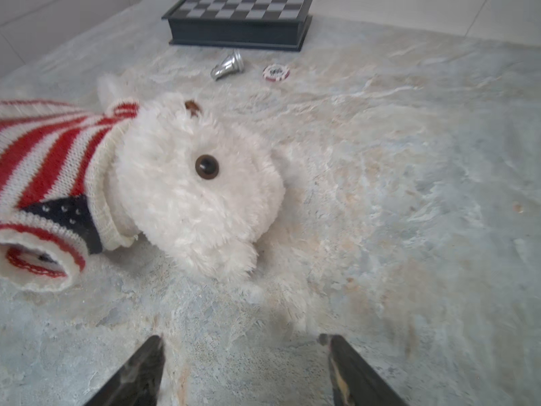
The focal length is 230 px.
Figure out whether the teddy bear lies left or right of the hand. Left, as far as I can tell.
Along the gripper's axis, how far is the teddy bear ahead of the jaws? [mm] Around 73 mm forward.
